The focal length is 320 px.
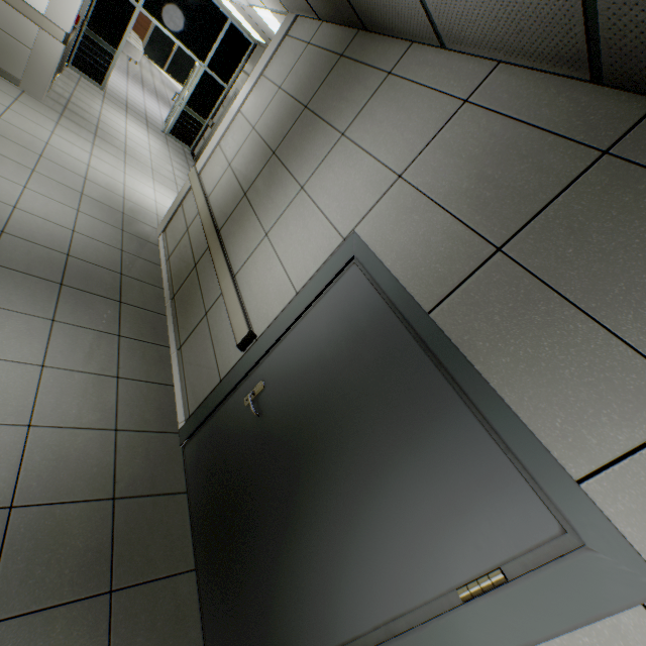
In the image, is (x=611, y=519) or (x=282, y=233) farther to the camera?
(x=282, y=233)

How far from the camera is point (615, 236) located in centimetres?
114

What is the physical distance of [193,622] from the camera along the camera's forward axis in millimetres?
1919

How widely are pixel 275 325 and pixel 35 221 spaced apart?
10.0 feet

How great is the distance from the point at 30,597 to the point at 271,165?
3347mm

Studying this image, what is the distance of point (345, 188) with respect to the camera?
87.6 inches

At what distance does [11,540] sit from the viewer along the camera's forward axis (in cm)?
166

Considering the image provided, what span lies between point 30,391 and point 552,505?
2973mm

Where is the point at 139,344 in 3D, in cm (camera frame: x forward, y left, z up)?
(313, 177, -21)

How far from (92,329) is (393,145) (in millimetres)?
2893

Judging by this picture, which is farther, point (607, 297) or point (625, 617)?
point (607, 297)

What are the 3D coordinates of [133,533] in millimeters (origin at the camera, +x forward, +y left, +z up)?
(2029, 1189, -1322)

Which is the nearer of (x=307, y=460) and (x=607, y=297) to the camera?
(x=607, y=297)

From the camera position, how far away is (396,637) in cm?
121

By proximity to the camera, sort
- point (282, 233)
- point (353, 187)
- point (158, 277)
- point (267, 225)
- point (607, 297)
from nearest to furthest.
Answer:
1. point (607, 297)
2. point (353, 187)
3. point (282, 233)
4. point (267, 225)
5. point (158, 277)

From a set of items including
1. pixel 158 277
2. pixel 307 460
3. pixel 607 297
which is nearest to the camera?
pixel 607 297

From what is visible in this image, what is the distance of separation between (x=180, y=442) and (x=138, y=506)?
574 millimetres

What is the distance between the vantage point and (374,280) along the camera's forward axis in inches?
70.2

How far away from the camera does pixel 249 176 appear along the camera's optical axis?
3330 millimetres

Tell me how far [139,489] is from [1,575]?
736 mm

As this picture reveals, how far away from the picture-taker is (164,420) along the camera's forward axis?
2.73 m

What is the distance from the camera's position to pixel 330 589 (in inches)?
57.1

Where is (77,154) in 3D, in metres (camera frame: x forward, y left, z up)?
(4.90, 3.73, 2.55)
